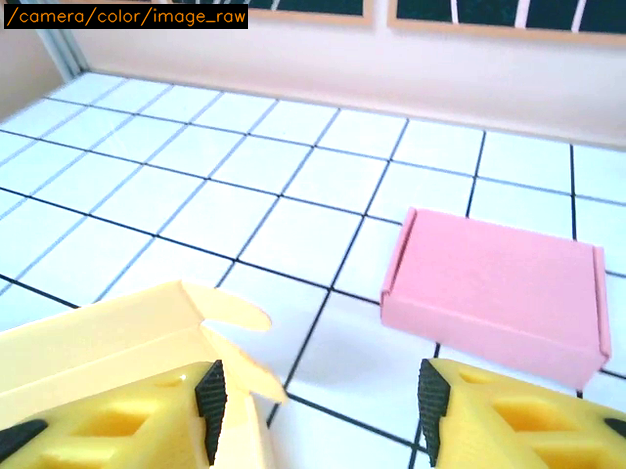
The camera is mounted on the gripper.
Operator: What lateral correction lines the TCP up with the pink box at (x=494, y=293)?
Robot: 13.2 cm right
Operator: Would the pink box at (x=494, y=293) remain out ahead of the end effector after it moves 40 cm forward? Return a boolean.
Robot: False
